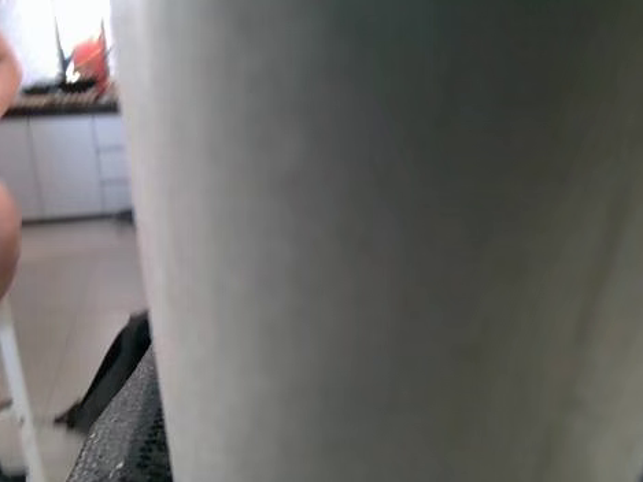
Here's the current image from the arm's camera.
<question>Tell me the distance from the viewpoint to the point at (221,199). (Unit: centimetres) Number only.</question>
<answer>5.7</answer>
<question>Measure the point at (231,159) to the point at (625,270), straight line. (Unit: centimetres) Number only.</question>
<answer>4.1</answer>
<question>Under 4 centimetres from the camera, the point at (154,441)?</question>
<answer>no</answer>
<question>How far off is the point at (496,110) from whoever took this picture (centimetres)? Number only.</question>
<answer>5.1</answer>
